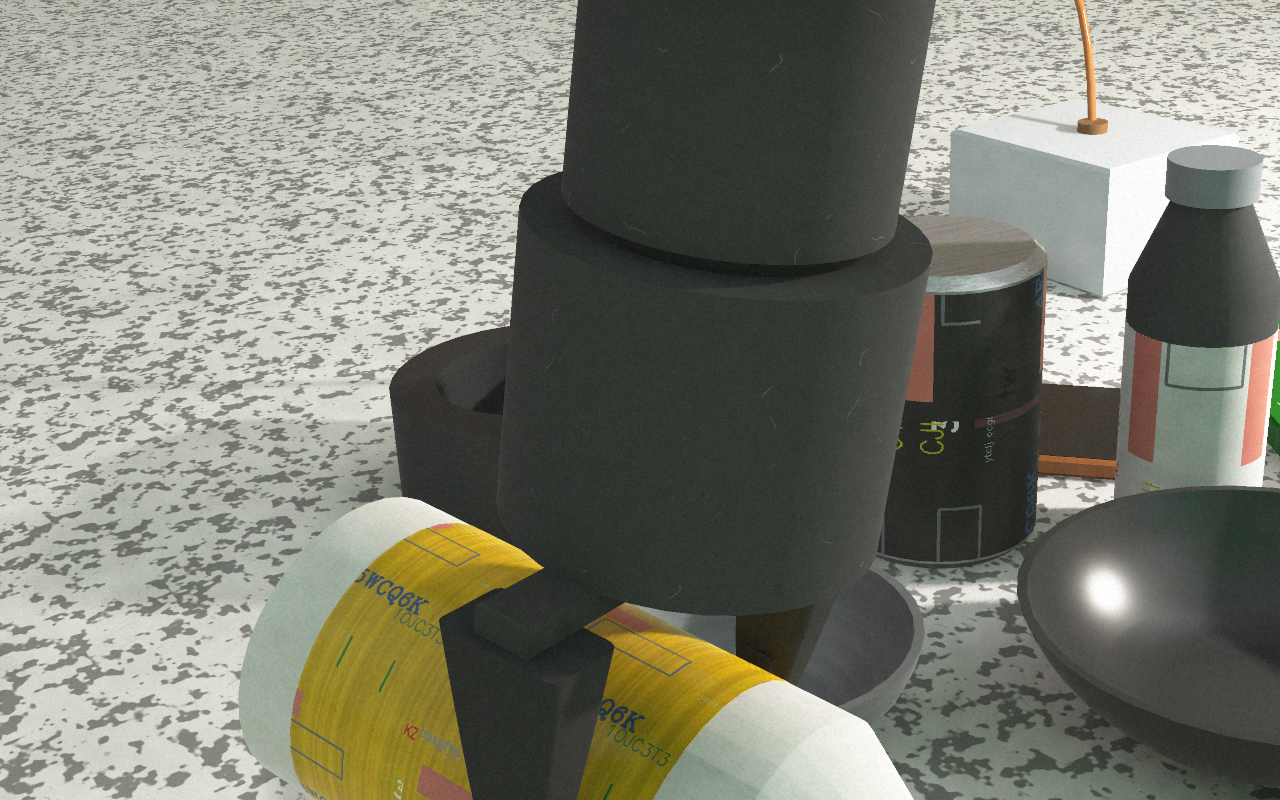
Q: Say the depth of the spot at pixel (618, 671).
[A] 3.3 cm
[B] 6.9 cm
[C] 14.5 cm
[D] 30.3 cm
A: D
Q: Say the depth of the spot at pixel (536, 734).
[A] 103.6 cm
[B] 26.1 cm
[C] 52.0 cm
A: B
Q: Say the depth of the spot at pixel (1267, 91).
[A] 25.3 cm
[B] 118.7 cm
[C] 257.2 cm
[D] 54.8 cm
A: B
Q: Say the depth of the can located at (970, 400).
[A] 88.5 cm
[B] 57.5 cm
[C] 37.4 cm
A: B
Q: Say the depth of the bottle located at (1200, 332).
[A] 30.3 cm
[B] 55.9 cm
[C] 16.4 cm
[D] 103.1 cm
A: B
Q: Say the depth of the spot at pixel (915, 416).
[A] 58.0 cm
[B] 37.1 cm
[C] 141.5 cm
[D] 90.6 cm
A: A
Q: How far does the spot at pixel (944, 6) lie from the point of view of this shot?
[A] 151.8 cm
[B] 300.1 cm
A: A
